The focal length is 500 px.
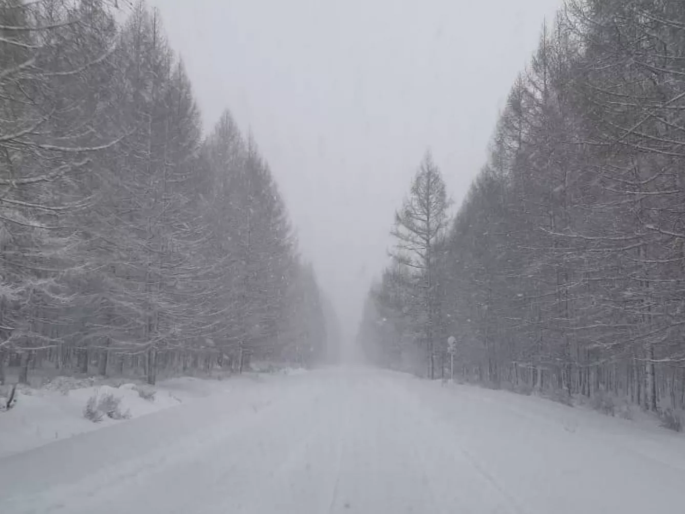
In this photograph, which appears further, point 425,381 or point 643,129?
point 425,381

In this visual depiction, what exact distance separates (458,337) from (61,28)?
3226 cm

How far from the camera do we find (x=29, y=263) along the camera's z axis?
13467 millimetres

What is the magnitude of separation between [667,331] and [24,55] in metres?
11.9

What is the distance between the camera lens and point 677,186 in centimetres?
930

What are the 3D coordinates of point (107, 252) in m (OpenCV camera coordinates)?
(-8.40, -0.17, 18.12)

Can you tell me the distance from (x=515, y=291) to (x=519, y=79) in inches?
371

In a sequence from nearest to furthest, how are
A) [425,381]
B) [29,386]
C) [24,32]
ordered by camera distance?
[24,32], [29,386], [425,381]

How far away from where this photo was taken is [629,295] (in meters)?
10.9

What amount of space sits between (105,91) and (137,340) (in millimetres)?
13419

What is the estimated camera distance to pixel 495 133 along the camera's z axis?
999 inches

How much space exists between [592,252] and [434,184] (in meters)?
21.7

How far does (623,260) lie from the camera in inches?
526

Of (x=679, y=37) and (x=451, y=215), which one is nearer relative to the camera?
(x=679, y=37)

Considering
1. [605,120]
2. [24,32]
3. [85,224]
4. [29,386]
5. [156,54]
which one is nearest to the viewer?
[24,32]

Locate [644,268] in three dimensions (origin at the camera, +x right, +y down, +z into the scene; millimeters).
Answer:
(7402, 284, 12086)

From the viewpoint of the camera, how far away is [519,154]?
2017 centimetres

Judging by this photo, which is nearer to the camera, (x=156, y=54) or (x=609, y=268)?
(x=609, y=268)

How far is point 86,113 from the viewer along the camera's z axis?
9.55m

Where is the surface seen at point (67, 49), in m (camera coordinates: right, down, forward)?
(-3.22, -2.44, 5.96)

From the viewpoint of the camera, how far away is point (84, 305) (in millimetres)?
19343

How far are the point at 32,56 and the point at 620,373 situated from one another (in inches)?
1404

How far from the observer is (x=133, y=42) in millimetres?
18745
